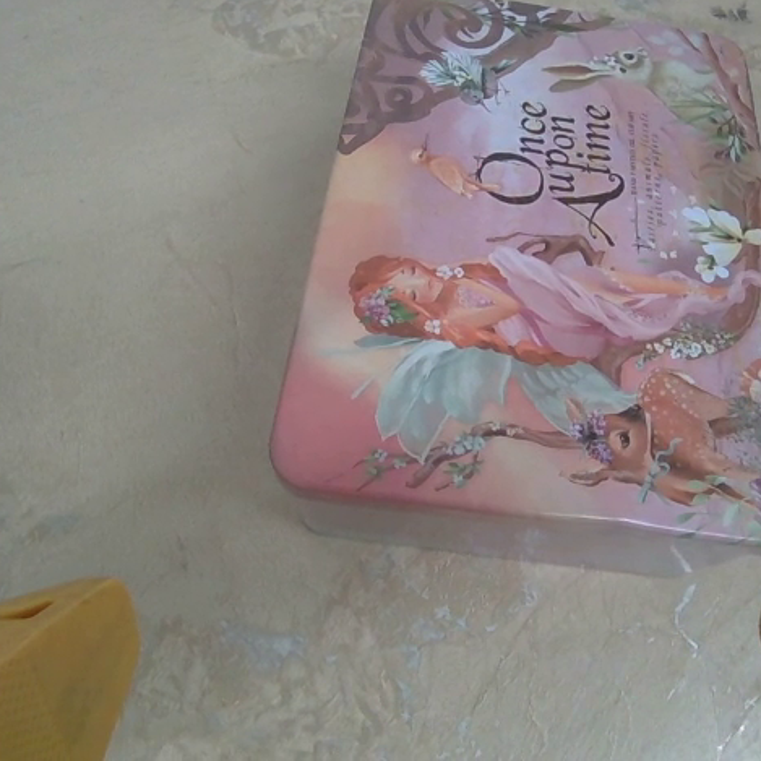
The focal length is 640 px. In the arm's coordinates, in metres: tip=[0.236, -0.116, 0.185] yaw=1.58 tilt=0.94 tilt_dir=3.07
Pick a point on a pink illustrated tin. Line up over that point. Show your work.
Pink illustrated tin: pixel (542, 367)
Going straight down, the gripper lands at: (400, 666)
Offset right in the picture ≈ 0.042 m
Offset up in the picture ≈ 0.089 m
Picture right, in the arm's axes = (cos(yaw), sin(yaw)) = (cos(1.58), sin(1.58)) = (-0.009, 1.000)
Picture up, in the arm's axes = (-sin(yaw), cos(yaw)) = (-1.000, -0.009)
Move = offset right × picture right + offset up × picture up = 0.042 × (-0.009, 1.000) + 0.089 × (-1.000, -0.009) = (-0.089, 0.041) m
Goal = tip + move = (0.236, -0.116) + (-0.089, 0.041) = (0.147, -0.075) m
Distance to move = √((-0.089)² + 0.041²) = 0.098 m
Lined up already (within 0.02 m)? 0.098 ≥ 0.02, so no
